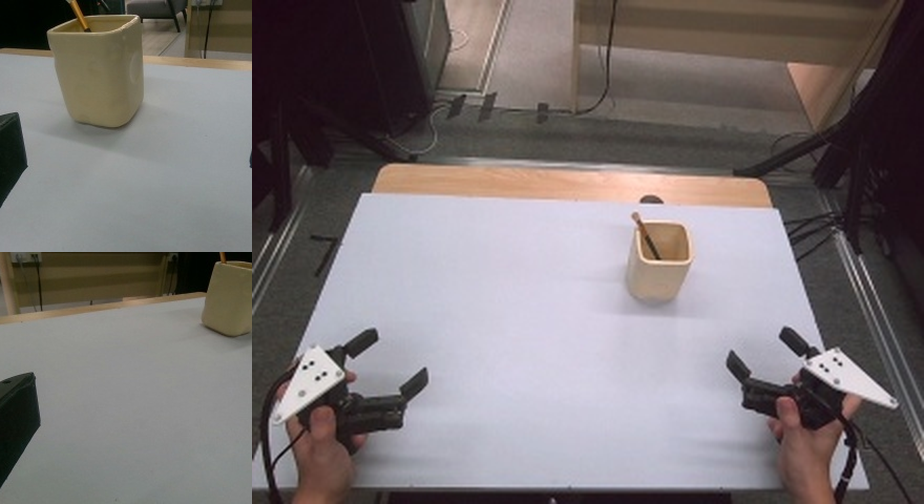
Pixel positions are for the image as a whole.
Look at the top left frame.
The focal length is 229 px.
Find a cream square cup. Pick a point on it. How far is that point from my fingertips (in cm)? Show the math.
Where the fingertips would meet: at (139, 139), depth ≈ 11.2 cm
Cream square cup: at (102, 68), depth ≈ 22.5 cm
Ahead = object depth - fingertip depth = 22.5 - 11.2 = 11.3 cm
Right of the fingertips ≈ -2.8 cm
Down from the fingertips ≈ -6.3 cm
Distance = √(ahead² + right² + down²) = √(11.3² + (-2.8)² + (-6.3)²) = 13.2 cm
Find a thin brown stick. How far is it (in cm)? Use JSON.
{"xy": [78, 16], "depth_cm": 27.0}
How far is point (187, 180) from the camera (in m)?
0.197
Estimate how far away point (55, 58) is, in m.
0.243
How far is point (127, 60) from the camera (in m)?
0.234
